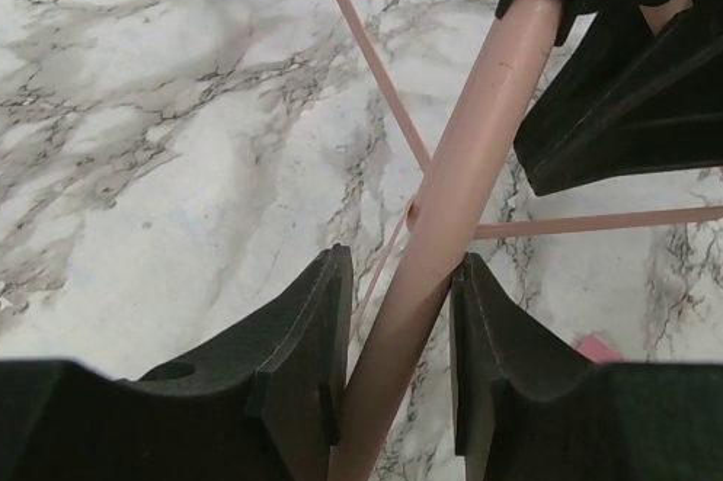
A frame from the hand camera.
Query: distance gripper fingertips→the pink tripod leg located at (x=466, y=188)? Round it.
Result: About 3 cm
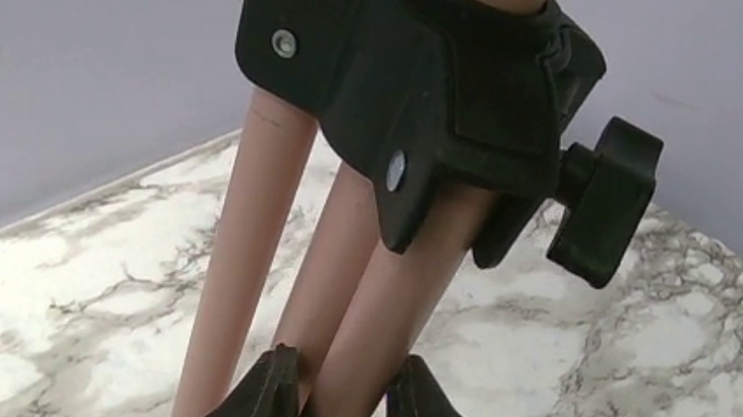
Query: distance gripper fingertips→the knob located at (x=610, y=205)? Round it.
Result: About 6 cm
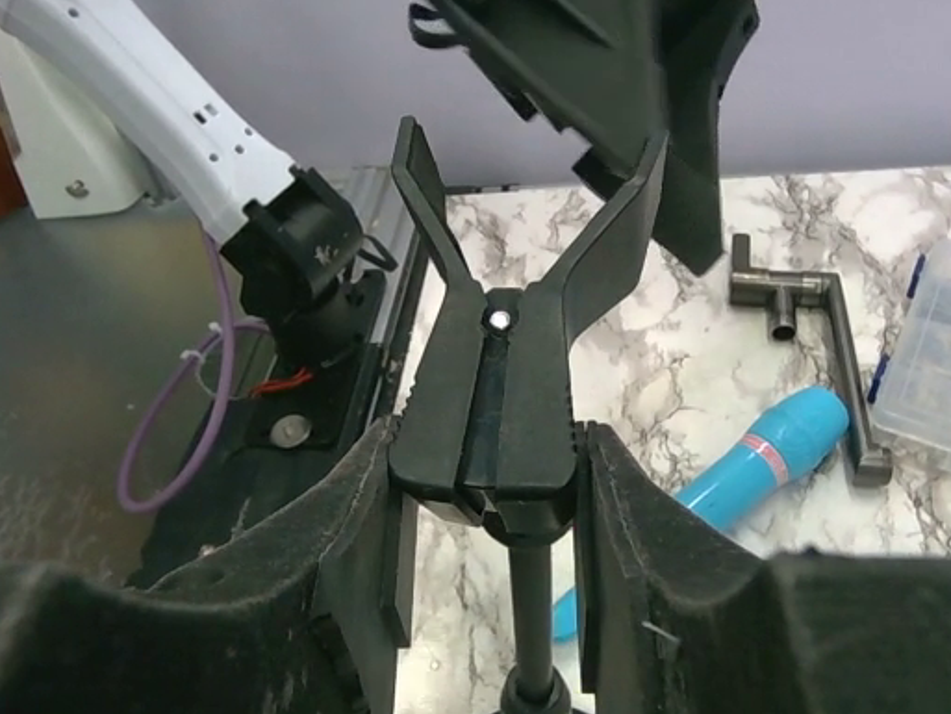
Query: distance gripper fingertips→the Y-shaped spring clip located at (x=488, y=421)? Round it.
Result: About 2 cm
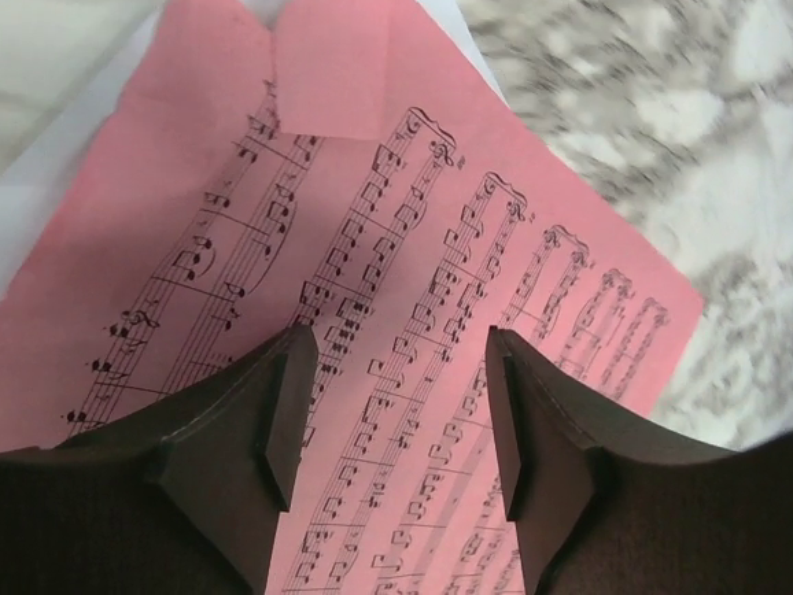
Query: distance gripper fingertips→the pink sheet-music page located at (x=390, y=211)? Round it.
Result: About 4 cm
